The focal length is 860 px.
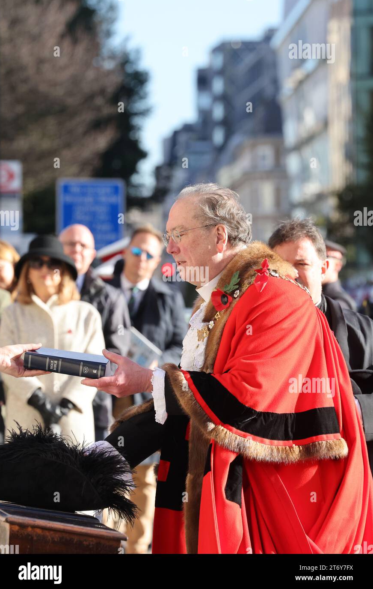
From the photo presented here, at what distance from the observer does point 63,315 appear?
6.04m

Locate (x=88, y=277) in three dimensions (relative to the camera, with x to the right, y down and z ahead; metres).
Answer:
(-0.80, -0.14, 7.02)

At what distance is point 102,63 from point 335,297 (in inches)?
1069

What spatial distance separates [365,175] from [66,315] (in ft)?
148

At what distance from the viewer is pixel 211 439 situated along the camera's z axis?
321 cm

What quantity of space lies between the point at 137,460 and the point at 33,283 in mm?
2651

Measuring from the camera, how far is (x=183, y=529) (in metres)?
3.62

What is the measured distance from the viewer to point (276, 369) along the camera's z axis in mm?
3176

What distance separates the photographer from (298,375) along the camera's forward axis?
3.23m

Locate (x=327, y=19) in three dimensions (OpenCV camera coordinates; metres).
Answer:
(11.32, -22.02, 69.02)

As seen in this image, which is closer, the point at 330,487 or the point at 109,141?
the point at 330,487

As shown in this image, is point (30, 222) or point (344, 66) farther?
point (344, 66)

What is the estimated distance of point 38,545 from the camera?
9.62 ft

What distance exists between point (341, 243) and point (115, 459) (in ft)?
144

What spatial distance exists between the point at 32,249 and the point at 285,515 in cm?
362

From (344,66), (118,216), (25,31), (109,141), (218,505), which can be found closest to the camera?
(218,505)

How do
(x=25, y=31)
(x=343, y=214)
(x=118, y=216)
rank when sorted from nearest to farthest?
(x=118, y=216) → (x=25, y=31) → (x=343, y=214)

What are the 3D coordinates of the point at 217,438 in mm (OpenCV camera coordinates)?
(113, 531, 3168)

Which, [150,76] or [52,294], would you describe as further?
[150,76]

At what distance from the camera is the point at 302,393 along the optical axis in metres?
3.24

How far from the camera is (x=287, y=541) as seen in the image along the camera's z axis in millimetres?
3180

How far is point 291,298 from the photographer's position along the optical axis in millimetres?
3358
